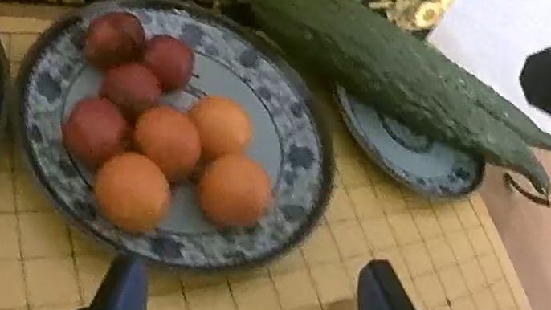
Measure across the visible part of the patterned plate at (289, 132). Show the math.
True size ≈ 17.4 cm
Edge pixels: (19, 83), (332, 187)
Apparent size = √((332 - 19)² + (187 - 83)²) = 330 px
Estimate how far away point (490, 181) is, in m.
0.383
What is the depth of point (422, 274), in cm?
28.8
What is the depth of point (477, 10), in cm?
42.6
